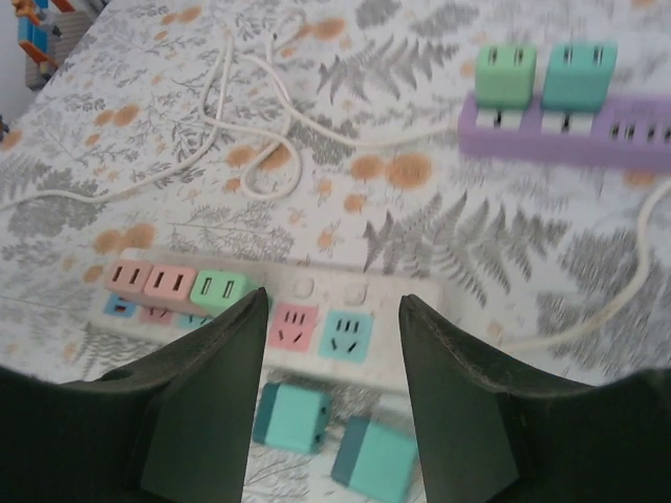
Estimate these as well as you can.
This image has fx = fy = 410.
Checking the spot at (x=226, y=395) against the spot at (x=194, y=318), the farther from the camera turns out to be the spot at (x=194, y=318).
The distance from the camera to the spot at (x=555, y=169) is 13.0 in.
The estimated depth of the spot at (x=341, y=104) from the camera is 17.2 in.
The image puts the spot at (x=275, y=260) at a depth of 14.6 in.
